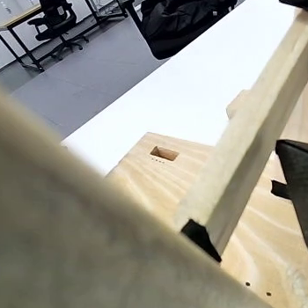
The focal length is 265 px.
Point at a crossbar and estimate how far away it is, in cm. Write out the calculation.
Location: (260, 135)
Endpoints: (228, 116), (276, 139)
Size in the image = √((276 - 228)² + (139 - 116)²) = 53 px
Real size ≈ 1.8 cm
Depth = focal length × real size / size in the image = 265 × 1.8 / 53 = 9.0 cm
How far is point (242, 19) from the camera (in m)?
0.57
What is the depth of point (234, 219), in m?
0.08
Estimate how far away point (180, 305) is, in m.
0.06
